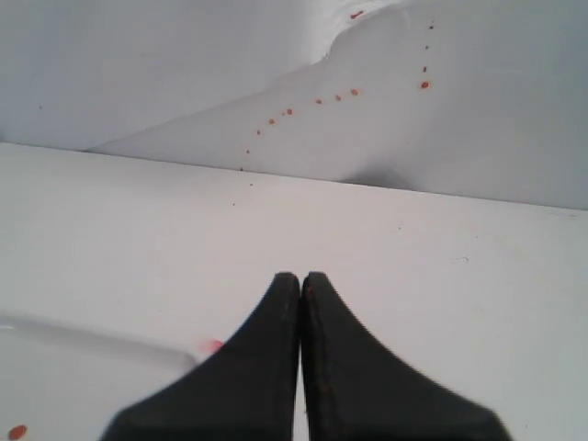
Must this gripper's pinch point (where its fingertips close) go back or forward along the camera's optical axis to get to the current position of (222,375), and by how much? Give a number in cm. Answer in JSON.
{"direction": "back", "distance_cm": 5.2}

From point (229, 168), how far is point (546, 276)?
40.5 centimetres

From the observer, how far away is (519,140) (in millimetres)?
533

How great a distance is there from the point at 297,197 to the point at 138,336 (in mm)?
271

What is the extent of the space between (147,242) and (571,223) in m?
0.48

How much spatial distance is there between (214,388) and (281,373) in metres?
0.01

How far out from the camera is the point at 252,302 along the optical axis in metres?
0.41

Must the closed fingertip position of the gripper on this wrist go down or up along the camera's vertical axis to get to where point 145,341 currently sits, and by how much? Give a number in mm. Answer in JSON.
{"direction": "down", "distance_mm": 78}

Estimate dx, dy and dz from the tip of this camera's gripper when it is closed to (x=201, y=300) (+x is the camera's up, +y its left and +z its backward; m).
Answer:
(-0.056, 0.085, -0.292)

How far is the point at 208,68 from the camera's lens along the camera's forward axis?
1.807 feet

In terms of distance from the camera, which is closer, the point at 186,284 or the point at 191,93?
the point at 186,284

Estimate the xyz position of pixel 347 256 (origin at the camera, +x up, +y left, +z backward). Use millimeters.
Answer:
(-57, -56, -472)

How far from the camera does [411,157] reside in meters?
0.57

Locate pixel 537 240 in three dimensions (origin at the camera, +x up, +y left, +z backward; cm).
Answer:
(-4.2, -26.9, -50.3)

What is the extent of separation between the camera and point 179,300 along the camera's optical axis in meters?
0.41

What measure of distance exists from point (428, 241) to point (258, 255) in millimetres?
187

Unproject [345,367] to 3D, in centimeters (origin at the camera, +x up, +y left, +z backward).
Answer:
(-2.6, -0.8, -7.1)

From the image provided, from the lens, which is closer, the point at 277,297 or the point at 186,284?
the point at 277,297

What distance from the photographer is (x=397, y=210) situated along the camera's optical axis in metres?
0.55

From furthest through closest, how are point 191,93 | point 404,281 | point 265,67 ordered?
point 191,93, point 265,67, point 404,281

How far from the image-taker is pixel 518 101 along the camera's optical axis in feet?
1.68

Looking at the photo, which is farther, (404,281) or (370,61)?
(370,61)

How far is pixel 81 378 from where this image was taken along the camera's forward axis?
0.34 meters

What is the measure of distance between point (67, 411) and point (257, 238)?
0.786ft

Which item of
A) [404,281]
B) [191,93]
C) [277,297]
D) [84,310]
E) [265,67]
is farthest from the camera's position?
[191,93]

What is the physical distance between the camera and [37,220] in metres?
0.52

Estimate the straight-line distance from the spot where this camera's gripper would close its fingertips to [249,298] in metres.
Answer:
0.30
